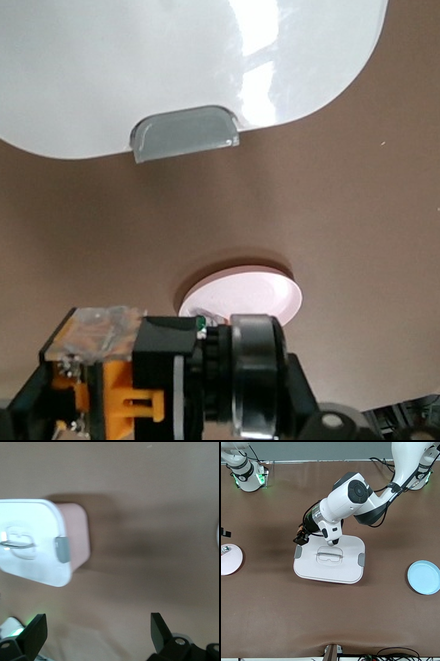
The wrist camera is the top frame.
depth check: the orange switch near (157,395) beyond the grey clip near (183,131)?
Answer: no
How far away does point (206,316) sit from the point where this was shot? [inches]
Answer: 27.0
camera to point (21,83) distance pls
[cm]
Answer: 23.4
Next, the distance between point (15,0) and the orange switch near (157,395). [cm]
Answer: 18.5
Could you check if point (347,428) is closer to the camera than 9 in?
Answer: yes
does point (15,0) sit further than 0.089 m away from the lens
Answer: yes
